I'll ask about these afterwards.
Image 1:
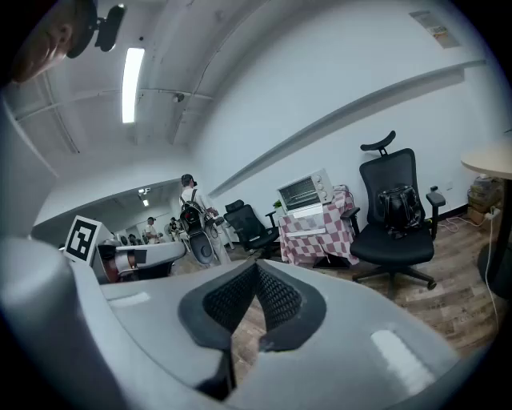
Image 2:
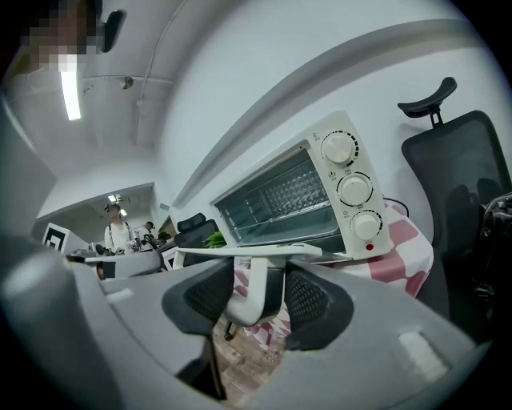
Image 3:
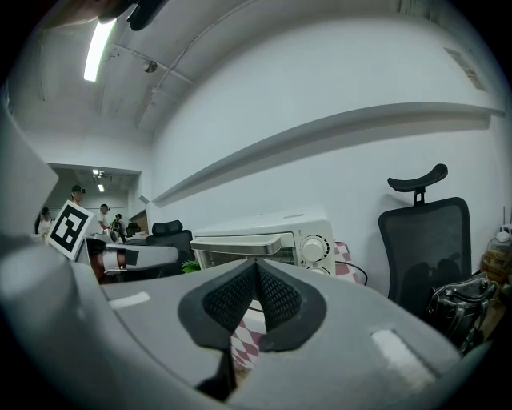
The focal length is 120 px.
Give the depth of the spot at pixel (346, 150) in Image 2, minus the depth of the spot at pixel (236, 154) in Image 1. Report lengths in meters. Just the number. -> -1.744
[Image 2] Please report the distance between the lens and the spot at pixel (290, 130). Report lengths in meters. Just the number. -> 0.701
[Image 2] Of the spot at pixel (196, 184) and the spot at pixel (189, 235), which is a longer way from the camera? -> spot at pixel (196, 184)
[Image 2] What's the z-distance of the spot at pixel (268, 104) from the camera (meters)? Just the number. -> 0.674
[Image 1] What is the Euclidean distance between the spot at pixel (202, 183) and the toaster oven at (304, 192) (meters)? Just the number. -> 2.719
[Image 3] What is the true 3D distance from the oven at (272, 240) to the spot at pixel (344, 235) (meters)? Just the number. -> 0.673
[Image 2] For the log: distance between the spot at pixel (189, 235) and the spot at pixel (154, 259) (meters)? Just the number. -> 1.327
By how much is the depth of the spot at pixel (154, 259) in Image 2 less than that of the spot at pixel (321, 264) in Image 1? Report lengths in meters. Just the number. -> 1.032
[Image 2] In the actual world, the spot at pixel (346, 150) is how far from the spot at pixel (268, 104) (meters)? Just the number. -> 0.796
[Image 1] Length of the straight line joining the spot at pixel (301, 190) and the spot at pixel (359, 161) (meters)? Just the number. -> 0.778
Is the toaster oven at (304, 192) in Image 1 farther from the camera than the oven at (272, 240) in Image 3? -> yes
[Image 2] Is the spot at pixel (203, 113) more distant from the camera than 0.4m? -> yes
